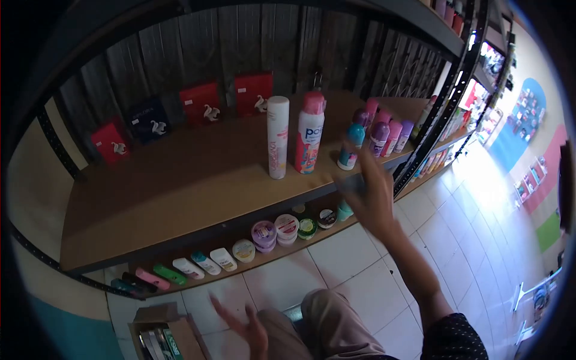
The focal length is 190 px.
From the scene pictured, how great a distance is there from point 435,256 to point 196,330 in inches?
47.94

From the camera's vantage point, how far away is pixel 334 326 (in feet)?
1.440

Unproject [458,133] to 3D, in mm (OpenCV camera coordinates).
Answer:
(1022, -317, 727)

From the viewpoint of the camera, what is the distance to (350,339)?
0.375 meters

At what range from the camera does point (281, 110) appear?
0.845 ft

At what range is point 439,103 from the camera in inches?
13.56

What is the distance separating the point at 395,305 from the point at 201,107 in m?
0.986

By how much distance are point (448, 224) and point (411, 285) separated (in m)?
1.006

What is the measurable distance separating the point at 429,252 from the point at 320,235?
654 mm

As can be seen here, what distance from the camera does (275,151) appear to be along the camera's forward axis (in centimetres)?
31.8

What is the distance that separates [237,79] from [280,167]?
41.4 cm

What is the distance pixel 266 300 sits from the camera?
634 millimetres

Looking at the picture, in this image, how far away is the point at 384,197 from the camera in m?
0.211

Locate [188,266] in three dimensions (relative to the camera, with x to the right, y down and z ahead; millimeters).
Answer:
(-332, 264, 503)

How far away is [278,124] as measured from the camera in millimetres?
273

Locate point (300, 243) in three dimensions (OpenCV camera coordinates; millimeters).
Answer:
(45, 223, 697)

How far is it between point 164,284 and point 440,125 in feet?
3.783

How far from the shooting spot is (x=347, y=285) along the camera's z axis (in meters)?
0.666
